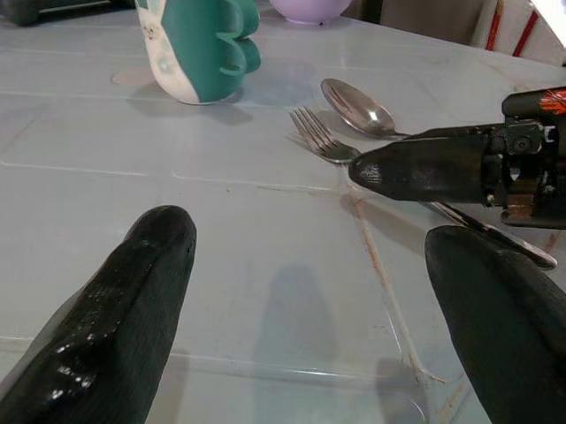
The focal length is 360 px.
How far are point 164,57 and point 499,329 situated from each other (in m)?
0.261

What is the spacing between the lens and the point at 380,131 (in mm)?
249

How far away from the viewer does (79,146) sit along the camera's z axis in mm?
234

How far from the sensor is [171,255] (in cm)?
8.1

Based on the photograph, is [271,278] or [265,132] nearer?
[271,278]

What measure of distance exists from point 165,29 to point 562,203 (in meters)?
0.245

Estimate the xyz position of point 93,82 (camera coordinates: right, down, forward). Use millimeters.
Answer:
(-170, -114, 318)

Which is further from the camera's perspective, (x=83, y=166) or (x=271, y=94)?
(x=271, y=94)

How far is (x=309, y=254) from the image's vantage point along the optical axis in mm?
164

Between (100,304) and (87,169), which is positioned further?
(87,169)

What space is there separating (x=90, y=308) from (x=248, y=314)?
0.273 feet

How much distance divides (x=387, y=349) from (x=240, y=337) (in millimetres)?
54

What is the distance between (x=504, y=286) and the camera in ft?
0.227

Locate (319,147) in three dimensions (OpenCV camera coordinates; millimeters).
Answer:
(23, -40, 232)

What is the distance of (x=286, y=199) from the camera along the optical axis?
7.68 inches

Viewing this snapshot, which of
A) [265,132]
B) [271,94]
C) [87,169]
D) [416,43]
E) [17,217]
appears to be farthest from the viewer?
[416,43]

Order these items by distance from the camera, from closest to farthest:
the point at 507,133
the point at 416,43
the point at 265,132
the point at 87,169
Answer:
the point at 507,133 < the point at 87,169 < the point at 265,132 < the point at 416,43

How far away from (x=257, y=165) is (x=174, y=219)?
0.132m

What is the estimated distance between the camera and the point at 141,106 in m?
0.280

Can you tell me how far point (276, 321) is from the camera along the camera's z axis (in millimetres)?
136

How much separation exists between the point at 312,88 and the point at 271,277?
0.713ft

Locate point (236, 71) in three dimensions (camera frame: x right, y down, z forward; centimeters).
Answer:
(-3.4, -9.8, 25.4)

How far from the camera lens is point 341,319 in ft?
0.451
